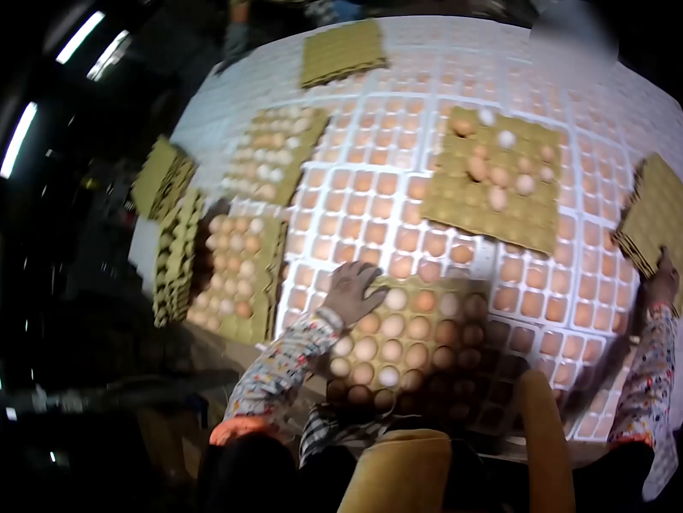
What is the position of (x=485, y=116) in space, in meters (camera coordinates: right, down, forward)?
(0.304, -0.305, 0.444)

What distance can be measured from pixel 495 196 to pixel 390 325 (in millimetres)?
307

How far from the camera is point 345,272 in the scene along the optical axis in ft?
1.622

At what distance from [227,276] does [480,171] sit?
22.87 inches

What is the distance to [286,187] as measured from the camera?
627 millimetres

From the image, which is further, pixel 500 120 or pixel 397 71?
pixel 397 71

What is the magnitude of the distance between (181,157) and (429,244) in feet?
2.934

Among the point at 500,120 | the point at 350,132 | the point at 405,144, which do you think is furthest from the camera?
the point at 350,132

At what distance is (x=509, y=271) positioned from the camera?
18.52 inches

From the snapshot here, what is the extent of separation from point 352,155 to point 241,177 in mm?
318

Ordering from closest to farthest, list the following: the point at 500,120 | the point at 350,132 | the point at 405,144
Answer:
the point at 500,120 → the point at 405,144 → the point at 350,132

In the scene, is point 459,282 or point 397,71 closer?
point 459,282

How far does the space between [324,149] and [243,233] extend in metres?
0.294

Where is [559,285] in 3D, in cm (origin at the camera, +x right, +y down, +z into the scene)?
(44.4, 5.7, 39.8)

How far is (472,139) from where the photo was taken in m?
0.458

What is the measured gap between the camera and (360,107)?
2.045 ft

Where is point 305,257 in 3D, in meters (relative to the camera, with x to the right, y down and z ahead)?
(-0.083, 0.003, 0.598)

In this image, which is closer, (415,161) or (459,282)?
(459,282)

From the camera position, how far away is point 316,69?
65.0 cm

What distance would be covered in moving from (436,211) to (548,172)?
0.857ft

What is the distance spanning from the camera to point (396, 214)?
21.06 inches

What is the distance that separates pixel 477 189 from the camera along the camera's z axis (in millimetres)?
444

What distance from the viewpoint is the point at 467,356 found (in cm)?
39.4
